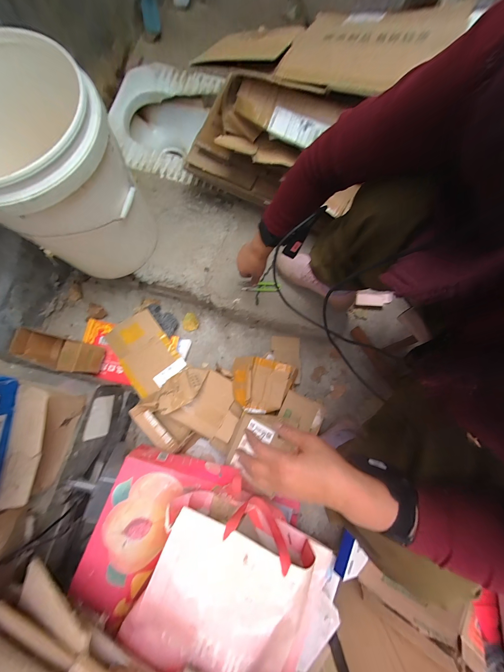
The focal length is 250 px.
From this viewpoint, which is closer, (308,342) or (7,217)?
(7,217)

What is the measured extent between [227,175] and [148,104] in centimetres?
58.2

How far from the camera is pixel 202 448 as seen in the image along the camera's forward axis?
2.468ft

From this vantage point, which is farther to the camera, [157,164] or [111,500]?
[157,164]

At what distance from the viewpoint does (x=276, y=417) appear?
2.260 ft

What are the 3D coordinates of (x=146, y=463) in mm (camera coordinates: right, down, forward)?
(-230, 277, 543)

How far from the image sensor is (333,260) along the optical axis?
1.331 ft

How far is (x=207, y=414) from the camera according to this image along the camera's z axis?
72.8 cm

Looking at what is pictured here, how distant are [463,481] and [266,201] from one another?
0.724 metres

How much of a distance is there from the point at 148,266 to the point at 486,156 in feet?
2.339

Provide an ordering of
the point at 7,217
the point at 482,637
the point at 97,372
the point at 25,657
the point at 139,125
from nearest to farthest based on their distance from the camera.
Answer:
the point at 25,657 → the point at 7,217 → the point at 482,637 → the point at 97,372 → the point at 139,125

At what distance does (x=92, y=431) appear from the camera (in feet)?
1.951

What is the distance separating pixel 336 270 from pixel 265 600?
1.865 feet

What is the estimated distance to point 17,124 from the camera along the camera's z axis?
55.3 centimetres

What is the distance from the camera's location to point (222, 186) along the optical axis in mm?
720

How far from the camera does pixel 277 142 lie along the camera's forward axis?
554 millimetres

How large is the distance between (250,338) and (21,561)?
69.3 centimetres

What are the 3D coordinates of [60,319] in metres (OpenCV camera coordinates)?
(-0.639, -0.056, 0.831)

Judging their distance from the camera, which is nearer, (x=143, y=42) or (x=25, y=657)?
(x=25, y=657)

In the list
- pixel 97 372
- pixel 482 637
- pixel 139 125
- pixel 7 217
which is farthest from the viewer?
pixel 139 125

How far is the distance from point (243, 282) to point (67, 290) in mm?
623

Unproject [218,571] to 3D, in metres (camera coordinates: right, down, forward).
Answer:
(-0.060, 0.417, 0.442)

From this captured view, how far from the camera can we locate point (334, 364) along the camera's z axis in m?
0.810
